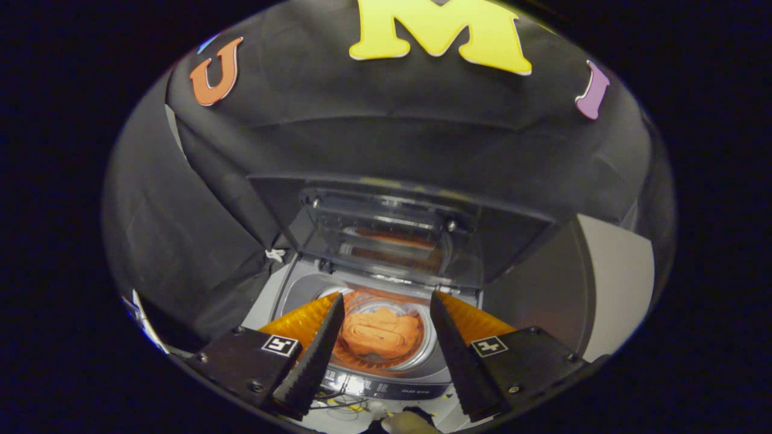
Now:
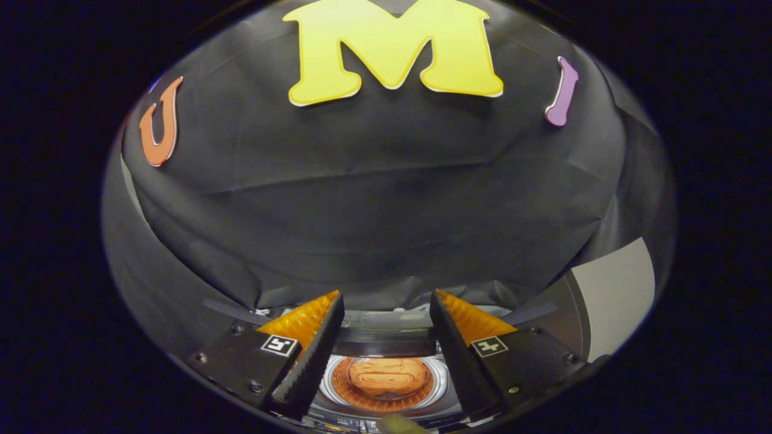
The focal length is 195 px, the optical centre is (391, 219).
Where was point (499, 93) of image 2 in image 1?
[528, 72]
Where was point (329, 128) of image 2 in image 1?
[380, 78]
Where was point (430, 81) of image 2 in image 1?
[468, 53]
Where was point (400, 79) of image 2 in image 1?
[442, 49]
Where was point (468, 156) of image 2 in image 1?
[498, 120]
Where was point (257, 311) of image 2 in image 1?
[272, 251]
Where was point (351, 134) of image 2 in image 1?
[398, 85]
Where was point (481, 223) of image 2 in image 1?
[504, 190]
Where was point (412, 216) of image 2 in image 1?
[440, 167]
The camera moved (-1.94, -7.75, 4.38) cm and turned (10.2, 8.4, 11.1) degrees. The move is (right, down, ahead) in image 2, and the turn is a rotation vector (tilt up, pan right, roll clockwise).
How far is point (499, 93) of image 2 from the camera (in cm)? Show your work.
Same point in image 1: (528, 72)
Lens distortion: too large to triangulate
Estimated depth ≈ 22.3 cm
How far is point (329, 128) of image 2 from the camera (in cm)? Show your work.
Same point in image 1: (380, 78)
Lens distortion: too large to triangulate
Estimated depth ≈ 28.4 cm
